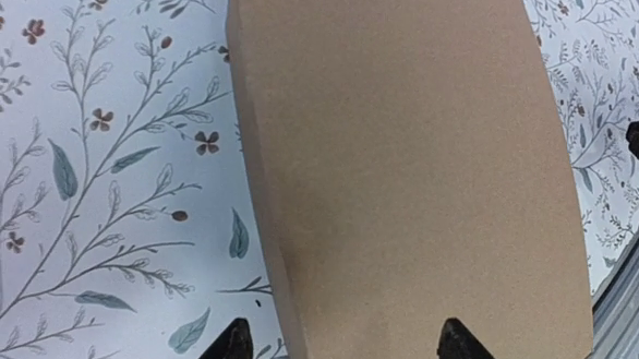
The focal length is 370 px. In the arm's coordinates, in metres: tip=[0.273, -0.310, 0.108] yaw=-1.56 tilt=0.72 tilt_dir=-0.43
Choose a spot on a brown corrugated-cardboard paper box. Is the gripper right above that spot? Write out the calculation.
Brown corrugated-cardboard paper box: at (408, 160)
Where the gripper would land: (304, 305)
Error right in the image ≈ 0.045 m
Error up in the image ≈ 0.060 m
Image right, in the arm's axes = (cos(yaw), sin(yaw)) = (cos(-1.56), sin(-1.56)) = (0.011, -1.000)
Image up, in the arm's axes = (-sin(yaw), cos(yaw)) = (1.000, 0.011)
Move = error right * image right + error up * image up = 0.045 * (0.011, -1.000) + 0.060 * (1.000, 0.011) = (0.060, -0.044) m
New position = tip + move = (0.273, -0.310) + (0.060, -0.044) = (0.333, -0.354) m
Distance to move = sqrt(0.060^2 + (-0.044)^2) = 0.074 m
Lined up (within 0.02 m)? 0.074 >= 0.02, so no
